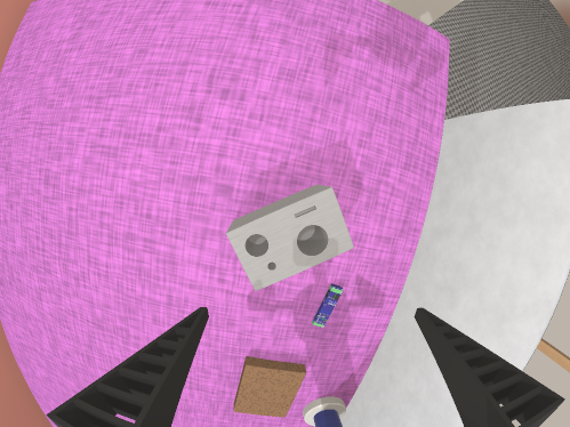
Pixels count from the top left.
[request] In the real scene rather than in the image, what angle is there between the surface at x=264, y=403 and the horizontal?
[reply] Approx. 0°
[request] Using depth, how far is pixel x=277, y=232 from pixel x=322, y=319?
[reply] Approx. 0.179 meters
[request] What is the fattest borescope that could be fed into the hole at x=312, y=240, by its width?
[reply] Approx. 0.034 meters
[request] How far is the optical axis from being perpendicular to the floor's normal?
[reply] Approx. 80°
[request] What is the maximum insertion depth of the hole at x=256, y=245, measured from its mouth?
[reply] Approx. 0.049 meters
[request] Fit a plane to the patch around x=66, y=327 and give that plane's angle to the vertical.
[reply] Approx. 90°
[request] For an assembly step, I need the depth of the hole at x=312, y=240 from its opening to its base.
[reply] Approx. 0.065 meters
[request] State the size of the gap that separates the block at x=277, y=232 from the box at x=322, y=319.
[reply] Approx. 0.069 meters
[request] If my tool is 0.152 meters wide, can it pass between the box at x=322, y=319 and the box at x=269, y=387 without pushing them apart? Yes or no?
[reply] No
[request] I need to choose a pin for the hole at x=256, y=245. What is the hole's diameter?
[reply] Approx. 0.024 meters
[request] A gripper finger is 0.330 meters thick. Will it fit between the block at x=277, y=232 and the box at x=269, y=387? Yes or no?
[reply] No
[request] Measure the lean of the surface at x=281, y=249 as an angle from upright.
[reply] Approx. 90°
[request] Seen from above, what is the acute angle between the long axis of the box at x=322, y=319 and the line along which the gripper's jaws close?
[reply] Approx. 68°
